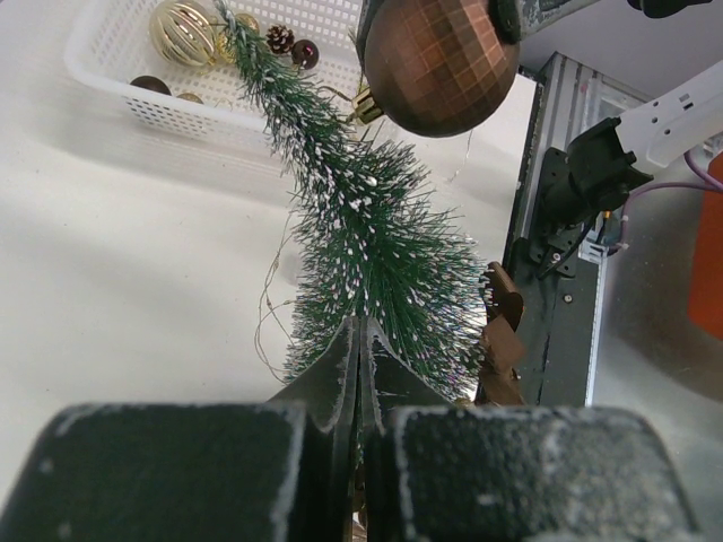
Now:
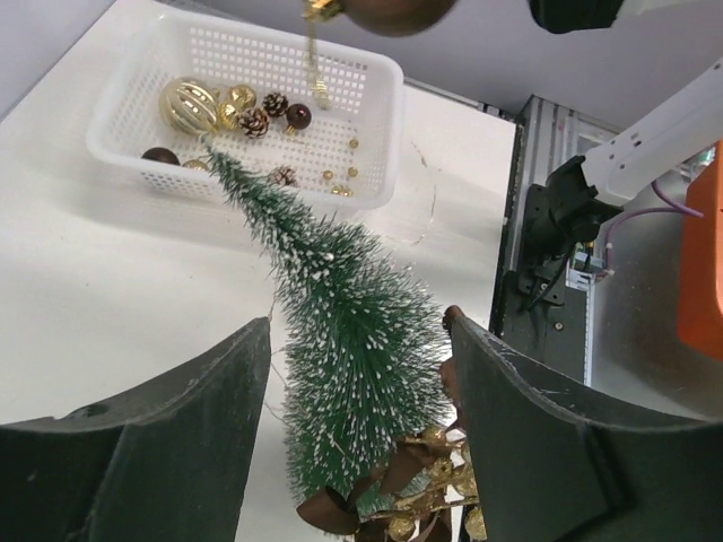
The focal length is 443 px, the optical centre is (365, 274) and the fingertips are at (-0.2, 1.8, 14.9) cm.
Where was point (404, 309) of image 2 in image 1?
[456, 258]
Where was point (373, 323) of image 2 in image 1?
[417, 272]
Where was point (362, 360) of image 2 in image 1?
[394, 318]
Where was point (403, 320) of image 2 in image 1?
[453, 270]
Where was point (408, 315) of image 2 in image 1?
[459, 265]
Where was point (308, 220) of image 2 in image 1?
[348, 131]
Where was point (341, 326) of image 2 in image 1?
[375, 274]
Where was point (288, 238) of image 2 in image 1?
[322, 151]
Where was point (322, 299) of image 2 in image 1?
[359, 236]
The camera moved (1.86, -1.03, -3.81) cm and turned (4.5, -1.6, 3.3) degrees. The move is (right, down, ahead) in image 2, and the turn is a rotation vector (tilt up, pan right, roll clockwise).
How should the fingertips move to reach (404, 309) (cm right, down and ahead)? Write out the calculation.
Same point in image 1: (456, 258)
Lens distortion: small
Without the rotation = (456, 258) rotated by (-4.5, 1.6, -3.3) degrees = (469, 287)
Shift in x = 469 - 404 = 65 px
Pixels from centre = 469 - 365 = 104 px
Depth = (focal length * move right - pixels from centre * move ahead) / shift = (443 * 1.86 - 104 * (-3.81)) / 65 = (823.98 - (-396.24)) / 65 = 1220.22 / 65 = 18.8 cm
Right of the camera = (x - centre x) * depth / focal length = (404 - 365) * 18.8 / 443 = 1.7 cm
Down from the camera = (y - centre y) * depth / focal length = (309 - 274) * 18.8 / 443 = 1.5 cm
From the fingertips = (right, down, depth) - fingertips = (1.7, 1.5, 18.8) - (-0.2, 1.8, 14.9) = (1.9, -0.3, 3.9) cm
Is that point where the fingertips would close? no
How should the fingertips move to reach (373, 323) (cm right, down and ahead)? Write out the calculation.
Same point in image 1: (417, 272)
Lens distortion: small
Without the rotation = (417, 272) rotated by (-4.5, 1.6, -3.3) degrees = (431, 304)
Shift in x = 431 - 373 = 58 px
Pixels from centre = 431 - 365 = 66 px
Depth = (focal length * move right - pixels from centre * move ahead) / shift = (443 * 1.86 - 66 * (-3.81)) / 58 = (823.98 - (-251.46)) / 58 = 1075.44 / 58 = 18.5 cm
Right of the camera = (x - centre x) * depth / focal length = (373 - 365) * 18.5 / 443 = 0.3 cm
Down from the camera = (y - centre y) * depth / focal length = (323 - 274) * 18.5 / 443 = 2.0 cm
From the fingertips = (right, down, depth) - fingertips = (0.3, 2.0, 18.5) - (-0.2, 1.8, 14.9) = (0.5, 0.2, 3.6) cm
Is that point where the fingertips would close? no
